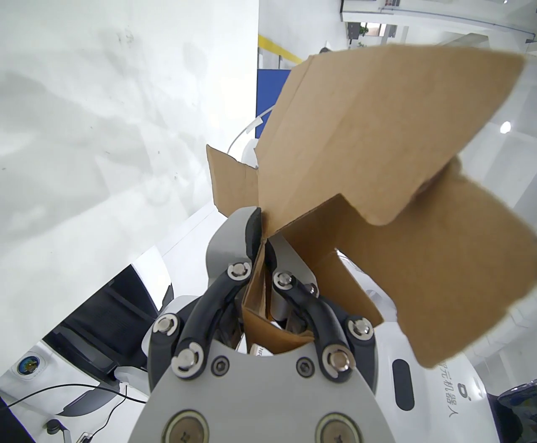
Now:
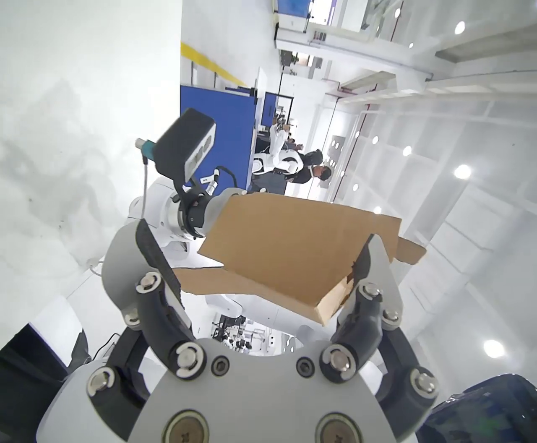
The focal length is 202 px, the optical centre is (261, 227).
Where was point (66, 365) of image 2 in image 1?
[158, 309]
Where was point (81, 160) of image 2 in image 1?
[188, 126]
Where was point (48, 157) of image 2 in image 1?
[168, 120]
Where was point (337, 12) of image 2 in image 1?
out of view
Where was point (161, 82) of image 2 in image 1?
[242, 59]
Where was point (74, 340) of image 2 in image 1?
[165, 291]
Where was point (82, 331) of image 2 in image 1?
[170, 284]
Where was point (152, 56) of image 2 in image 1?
[236, 36]
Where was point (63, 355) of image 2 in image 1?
[156, 300]
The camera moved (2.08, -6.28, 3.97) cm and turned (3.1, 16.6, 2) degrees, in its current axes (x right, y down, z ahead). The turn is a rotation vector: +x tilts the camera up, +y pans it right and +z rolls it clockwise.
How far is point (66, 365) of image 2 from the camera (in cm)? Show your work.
In image 1: (158, 309)
Lens distortion: too large to triangulate
Depth ~ 63.9 cm
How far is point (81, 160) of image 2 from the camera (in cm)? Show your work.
In image 1: (188, 126)
Lens distortion: too large to triangulate
Depth ~ 27.0 cm
